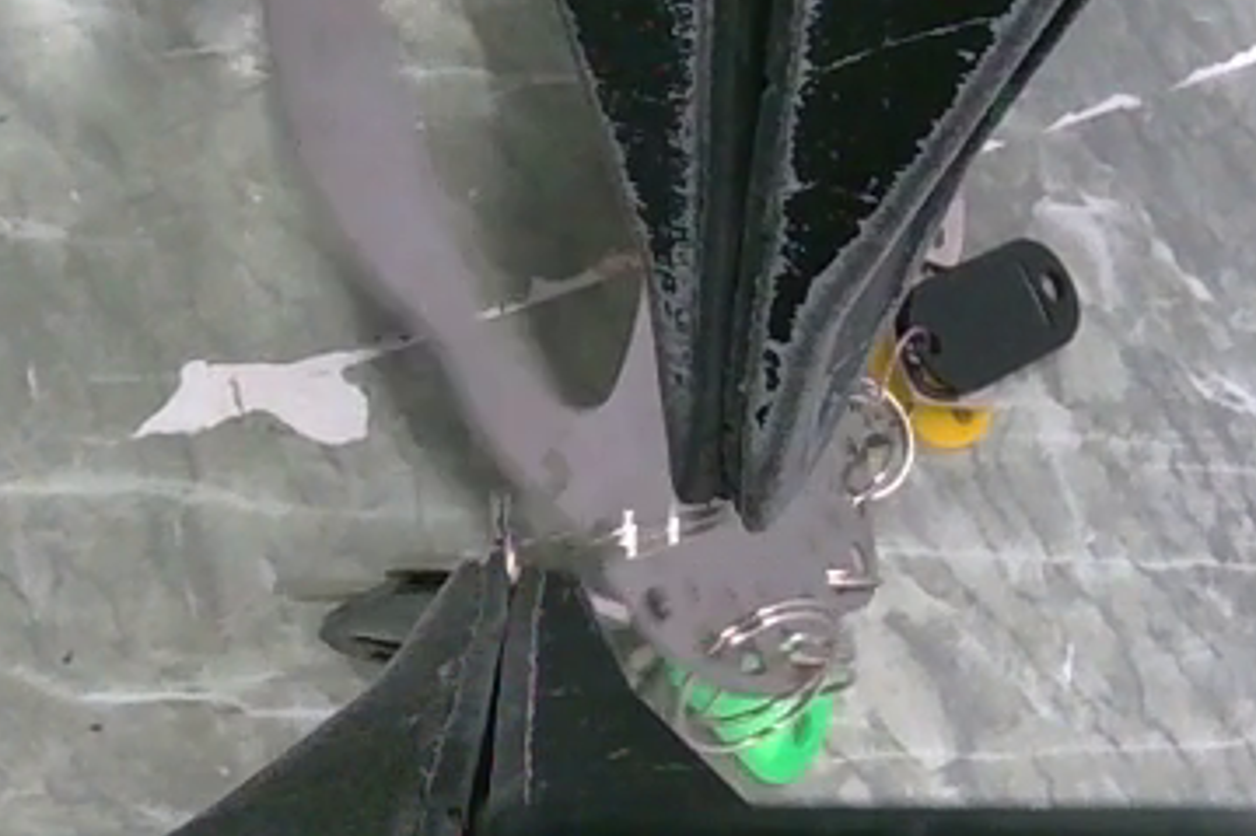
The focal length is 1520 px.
Input: If I pad the canvas so the black key @ (991, 313) ends up centred, which side needs the extra padding, left or right?
Output: right
Input: A crop window starts centred on the image; to bring it closer to the black key @ (991, 313), should it slide left or right?
Output: right
